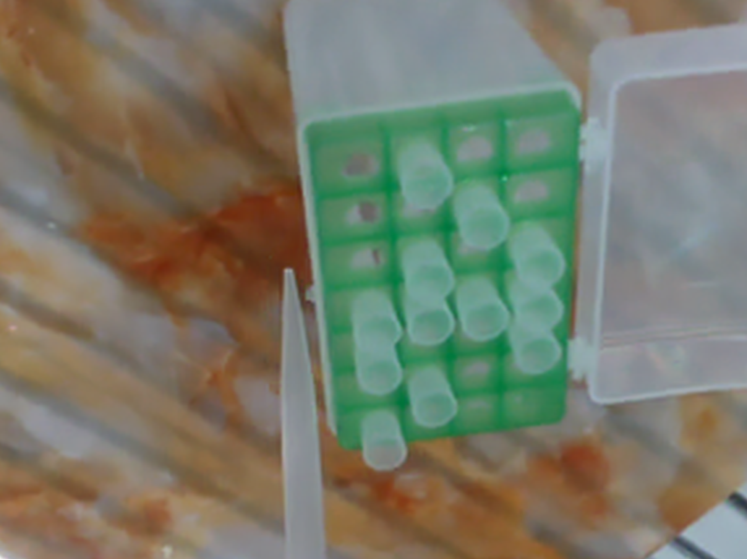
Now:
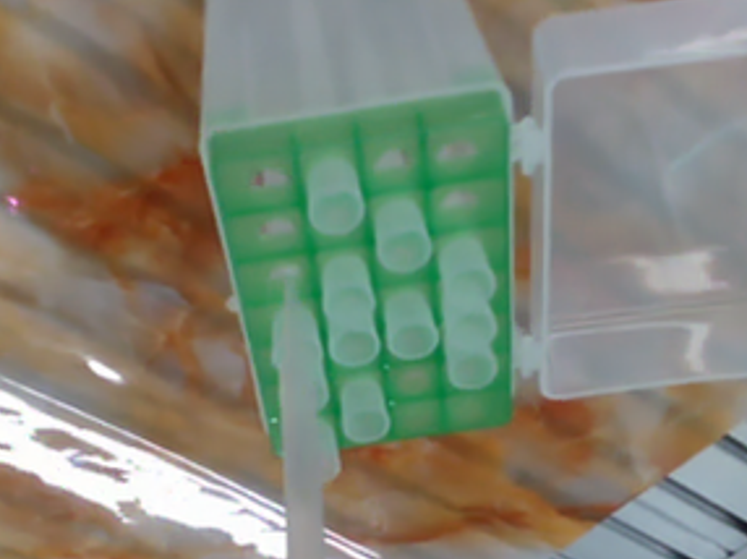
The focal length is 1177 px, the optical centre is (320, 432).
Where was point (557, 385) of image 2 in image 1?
[605, 389]
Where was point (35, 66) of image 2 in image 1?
[116, 103]
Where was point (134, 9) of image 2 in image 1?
[211, 51]
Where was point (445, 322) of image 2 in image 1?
[514, 307]
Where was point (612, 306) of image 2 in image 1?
[653, 320]
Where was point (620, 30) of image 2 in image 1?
[672, 48]
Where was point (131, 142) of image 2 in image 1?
[196, 179]
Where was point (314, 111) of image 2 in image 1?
[405, 104]
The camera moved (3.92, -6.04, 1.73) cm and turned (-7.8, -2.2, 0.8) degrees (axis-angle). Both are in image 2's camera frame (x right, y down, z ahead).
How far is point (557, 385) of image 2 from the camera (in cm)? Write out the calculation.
Same point in image 1: (605, 389)
Lens distortion: small
With the camera's turn undone = (605, 389) rotated by (7.8, 2.2, -0.8) degrees = (656, 221)
Disparity in y = 221 - 385 = -164 px
Pixels from centre = 221 - 432 = -211 px
Depth = (focal length * move down - pixels from centre * move ahead) / disparity = (1177 * (-6.04) - (-211) * 1.73) / (-164) = (-7109.08 - (-365.03)) / (-164) = -6744.05 / (-164) = 41.1 cm
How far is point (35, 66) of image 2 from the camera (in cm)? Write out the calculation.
Same point in image 1: (116, 103)
Lens distortion: small
With the camera's turn undone = (116, 103) rotated by (7.8, 2.2, -0.8) degrees = (148, -72)
Disparity in y = -72 - 66 = -138 px
Pixels from centre = -72 - 432 = -504 px
Depth = (focal length * move down - pixels from centre * move ahead) / disparity = (1177 * (-6.04) - (-504) * 1.73) / (-138) = (-7109.08 - (-871.92)) / (-138) = -6237.16 / (-138) = 45.2 cm
